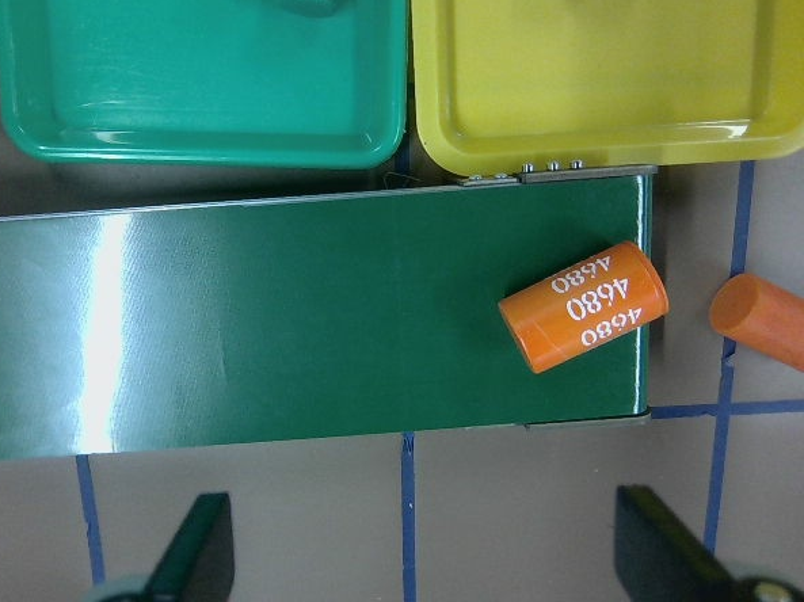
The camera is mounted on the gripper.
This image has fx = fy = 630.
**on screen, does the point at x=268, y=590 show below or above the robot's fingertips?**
below

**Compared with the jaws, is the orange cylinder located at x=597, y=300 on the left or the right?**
right

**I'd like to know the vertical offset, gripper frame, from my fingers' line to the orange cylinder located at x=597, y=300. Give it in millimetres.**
up: 27mm

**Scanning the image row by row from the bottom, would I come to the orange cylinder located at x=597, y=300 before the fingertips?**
no

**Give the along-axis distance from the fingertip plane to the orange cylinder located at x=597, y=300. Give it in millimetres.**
approximately 195mm

